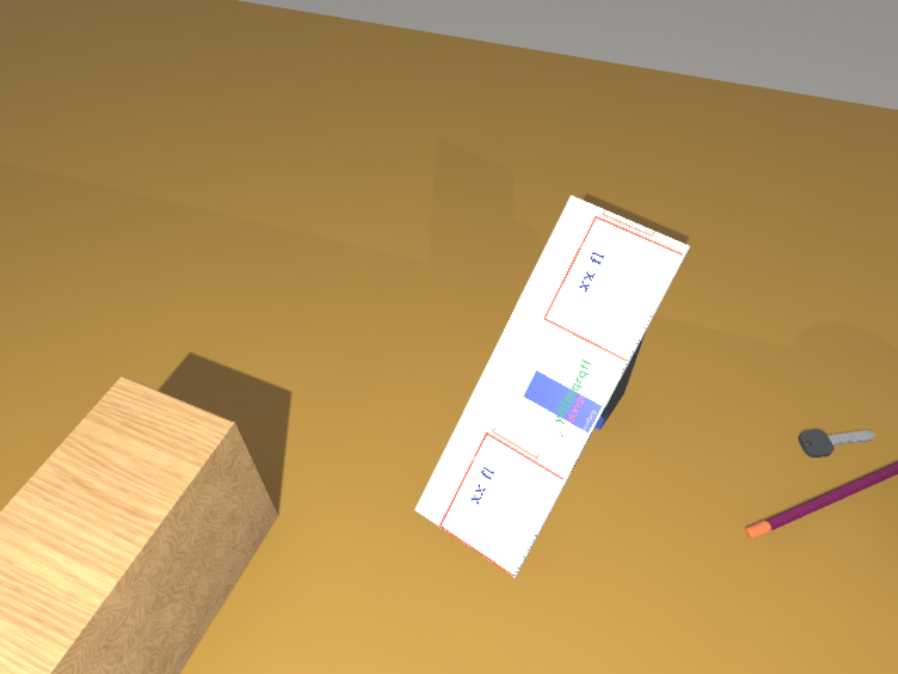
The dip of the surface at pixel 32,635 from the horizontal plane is 0 degrees.
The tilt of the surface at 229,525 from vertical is 0 degrees.
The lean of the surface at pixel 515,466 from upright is 49 degrees.
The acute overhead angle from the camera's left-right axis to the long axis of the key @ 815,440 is 8 degrees.
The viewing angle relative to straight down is 38 degrees.
